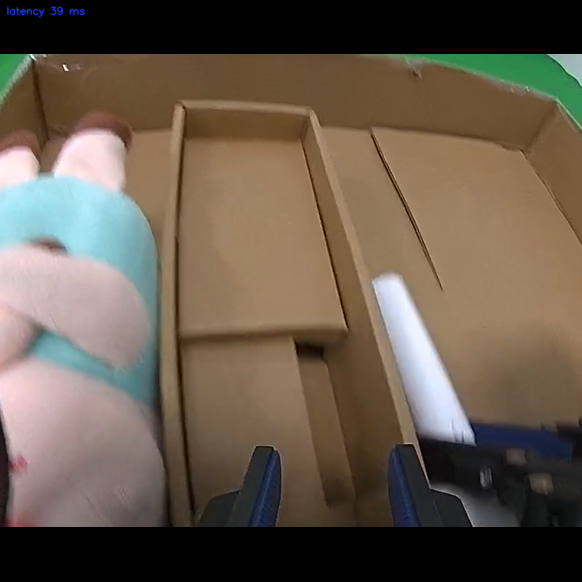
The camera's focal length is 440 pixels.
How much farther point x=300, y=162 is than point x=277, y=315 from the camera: 5.6 cm.
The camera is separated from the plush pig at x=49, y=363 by 10.1 cm.
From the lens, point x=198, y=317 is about 16.9 cm away.
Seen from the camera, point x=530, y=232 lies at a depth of 30.5 cm.
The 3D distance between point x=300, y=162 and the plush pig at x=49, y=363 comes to 17.1 cm.
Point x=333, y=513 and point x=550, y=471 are 7.8 cm apart.
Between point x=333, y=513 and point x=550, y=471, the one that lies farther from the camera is point x=333, y=513.
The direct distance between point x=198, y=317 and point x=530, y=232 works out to 26.6 cm.
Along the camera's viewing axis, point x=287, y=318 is 17.6 cm out.
